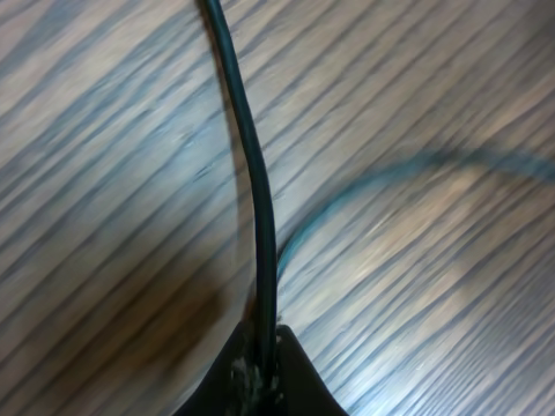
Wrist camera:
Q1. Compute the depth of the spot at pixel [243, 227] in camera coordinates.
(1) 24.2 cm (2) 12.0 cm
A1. 2

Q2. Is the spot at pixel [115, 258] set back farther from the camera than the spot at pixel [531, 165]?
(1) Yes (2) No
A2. 2

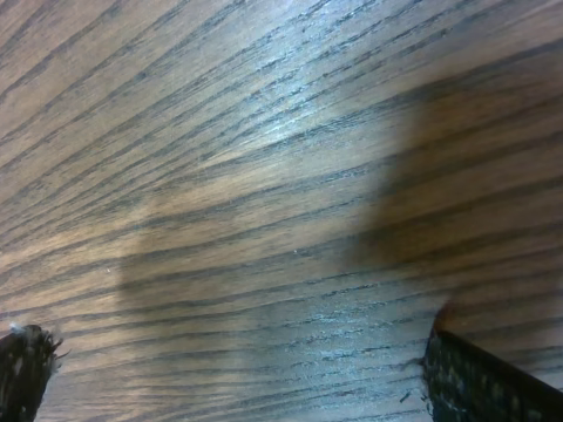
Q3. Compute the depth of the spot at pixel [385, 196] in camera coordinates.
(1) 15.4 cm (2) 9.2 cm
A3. 2

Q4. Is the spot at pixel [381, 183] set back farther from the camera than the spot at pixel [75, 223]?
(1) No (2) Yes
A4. 1

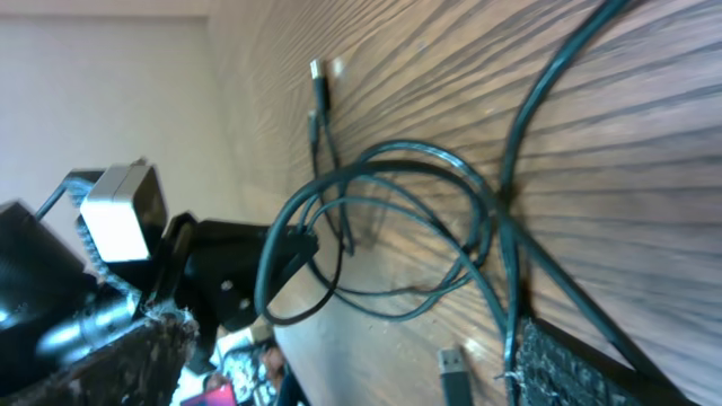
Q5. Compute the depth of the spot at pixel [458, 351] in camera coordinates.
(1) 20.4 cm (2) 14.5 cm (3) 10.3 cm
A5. 1

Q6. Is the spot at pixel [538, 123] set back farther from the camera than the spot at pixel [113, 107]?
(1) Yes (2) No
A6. 2

